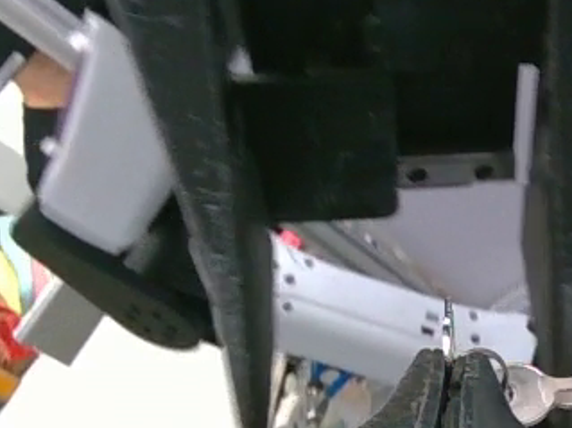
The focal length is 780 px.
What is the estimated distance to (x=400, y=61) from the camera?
0.654 ft

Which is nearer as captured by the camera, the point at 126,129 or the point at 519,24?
the point at 519,24

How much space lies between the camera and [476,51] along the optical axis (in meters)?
0.195

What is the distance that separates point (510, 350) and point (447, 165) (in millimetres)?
259

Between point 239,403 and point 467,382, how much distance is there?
0.250ft

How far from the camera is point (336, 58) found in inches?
8.28

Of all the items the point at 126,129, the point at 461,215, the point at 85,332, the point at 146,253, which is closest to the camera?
the point at 126,129

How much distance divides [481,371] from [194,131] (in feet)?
0.300

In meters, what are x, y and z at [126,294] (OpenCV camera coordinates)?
(-0.089, 0.048, 0.490)

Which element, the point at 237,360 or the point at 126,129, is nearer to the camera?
the point at 237,360

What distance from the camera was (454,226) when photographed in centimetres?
80.1

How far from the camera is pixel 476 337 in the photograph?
46.3cm

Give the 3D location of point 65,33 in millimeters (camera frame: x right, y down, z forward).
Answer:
(-182, -155, 755)

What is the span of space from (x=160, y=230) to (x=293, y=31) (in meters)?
0.285

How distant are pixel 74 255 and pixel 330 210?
0.279m

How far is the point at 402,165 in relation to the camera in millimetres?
230

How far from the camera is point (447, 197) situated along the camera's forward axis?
78.0cm

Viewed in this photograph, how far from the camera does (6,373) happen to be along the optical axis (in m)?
2.863

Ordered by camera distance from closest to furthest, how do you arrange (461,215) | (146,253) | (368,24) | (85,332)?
(368,24)
(146,253)
(461,215)
(85,332)

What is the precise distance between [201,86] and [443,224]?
64.6cm

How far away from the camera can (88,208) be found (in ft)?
1.495

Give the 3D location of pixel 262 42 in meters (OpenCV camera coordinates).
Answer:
(-0.005, -0.044, 0.209)
